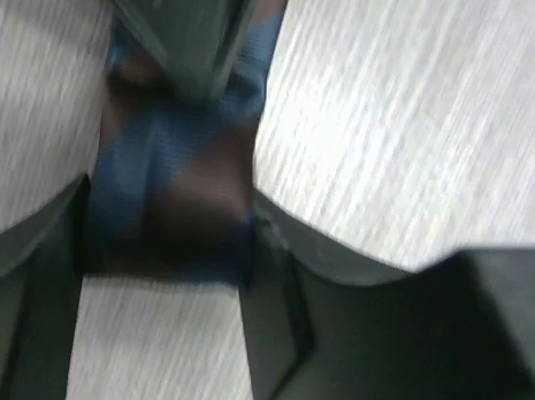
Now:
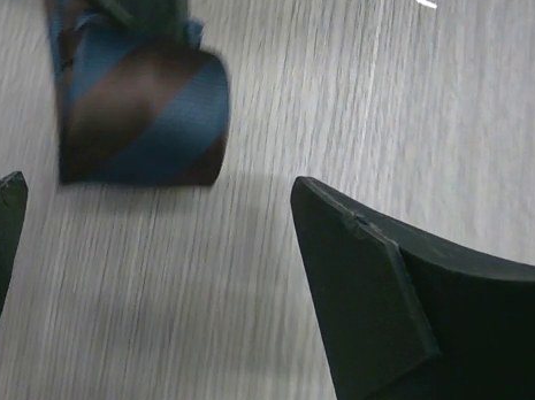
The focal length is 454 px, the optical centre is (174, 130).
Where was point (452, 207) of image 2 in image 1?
[519, 200]
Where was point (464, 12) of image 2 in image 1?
out of view
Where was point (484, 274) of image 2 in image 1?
on the gripper
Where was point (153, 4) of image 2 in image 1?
moved
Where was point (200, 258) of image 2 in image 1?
hidden
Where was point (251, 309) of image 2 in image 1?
hidden
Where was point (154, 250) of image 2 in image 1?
hidden
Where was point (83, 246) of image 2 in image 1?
hidden
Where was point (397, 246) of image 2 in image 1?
on the gripper
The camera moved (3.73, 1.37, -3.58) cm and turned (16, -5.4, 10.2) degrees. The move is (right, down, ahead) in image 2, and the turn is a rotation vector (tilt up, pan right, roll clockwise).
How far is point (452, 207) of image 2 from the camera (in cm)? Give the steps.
Match in image 1: (519, 200)
Lens distortion: small
Corrected for the turn = (519, 200) rotated by (-16, 5.4, -10.2) degrees = (641, 272)
Shift in x = 641 − 452 = 189 px
Pixels from centre = 641 − 174 = 467 px
Depth = (focal length × move right − pixels from centre × move ahead) / shift = (454 × 3.73 − 467 × (-3.58)) / 189 = (1693.42 − (-1671.86)) / 189 = 3365.28 / 189 = 17.8 cm
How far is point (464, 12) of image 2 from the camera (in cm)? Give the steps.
Match in image 1: out of view, so can't triangulate
Depth by eye ≈ 18.7 cm
